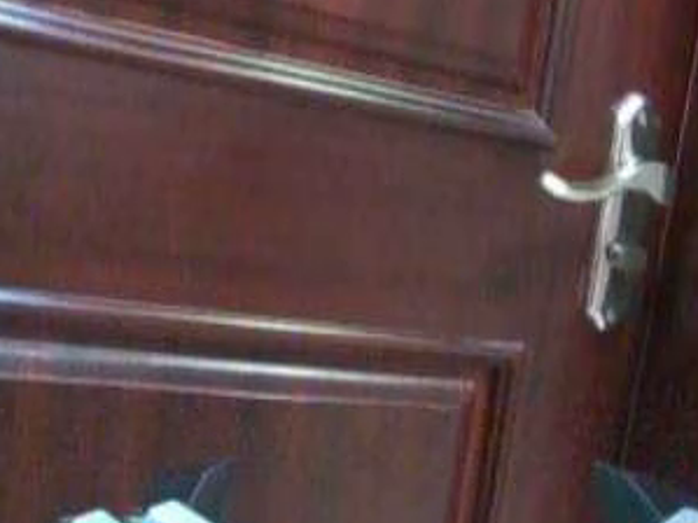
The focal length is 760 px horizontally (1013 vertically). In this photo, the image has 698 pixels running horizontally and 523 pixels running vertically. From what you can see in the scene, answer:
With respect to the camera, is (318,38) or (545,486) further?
(545,486)

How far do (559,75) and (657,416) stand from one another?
23.3cm

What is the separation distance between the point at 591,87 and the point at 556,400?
0.658 ft

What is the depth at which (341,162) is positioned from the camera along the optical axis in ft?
1.86

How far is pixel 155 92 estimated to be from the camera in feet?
1.72

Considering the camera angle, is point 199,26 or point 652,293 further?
point 652,293

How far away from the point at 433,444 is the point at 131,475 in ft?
0.77

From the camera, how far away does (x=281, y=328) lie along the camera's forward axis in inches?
22.73

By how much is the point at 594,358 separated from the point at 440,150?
0.20m

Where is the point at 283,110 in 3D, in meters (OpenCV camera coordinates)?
(-0.046, -0.082, 0.549)

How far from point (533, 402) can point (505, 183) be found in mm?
147

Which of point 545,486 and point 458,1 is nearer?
point 458,1

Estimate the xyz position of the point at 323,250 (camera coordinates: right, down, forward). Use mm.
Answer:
(-18, -7, 575)

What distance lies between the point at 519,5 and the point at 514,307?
0.18 meters

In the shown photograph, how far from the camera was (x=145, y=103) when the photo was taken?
52.4 cm

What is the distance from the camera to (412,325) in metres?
0.60

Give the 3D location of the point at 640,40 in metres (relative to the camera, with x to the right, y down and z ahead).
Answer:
(0.240, -0.136, 0.614)

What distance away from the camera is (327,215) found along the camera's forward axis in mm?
571

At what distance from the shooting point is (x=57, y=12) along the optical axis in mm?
500

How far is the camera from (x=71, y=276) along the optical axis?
1.746 ft

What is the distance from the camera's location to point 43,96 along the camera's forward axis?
0.51 m
